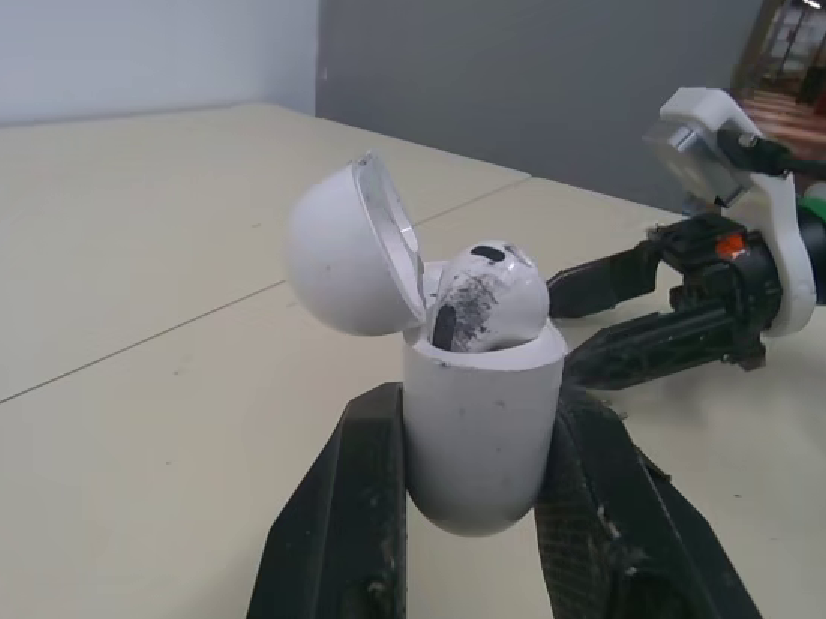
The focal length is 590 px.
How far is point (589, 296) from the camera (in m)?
0.310
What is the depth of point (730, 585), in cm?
6.0
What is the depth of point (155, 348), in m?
0.266
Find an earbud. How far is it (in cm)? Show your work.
Location: (493, 291)
Endpoints: (436, 297), (547, 297)
Size in pixels = 547 − 436 = 111 px
True size ≈ 1.4 cm
Distance from the camera = focal length × true size ÷ size in pixels = 590 × 1.4 ÷ 111 = 7.4 cm
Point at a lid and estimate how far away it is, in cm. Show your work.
Location: (353, 261)
Endpoints: (318, 183), (386, 333)
Size in pixels = √((386 − 318)² + (333 − 183)²) = 165 px
True size ≈ 2.1 cm
Distance from the camera = focal length × true size ÷ size in pixels = 590 × 2.1 ÷ 165 = 7.5 cm
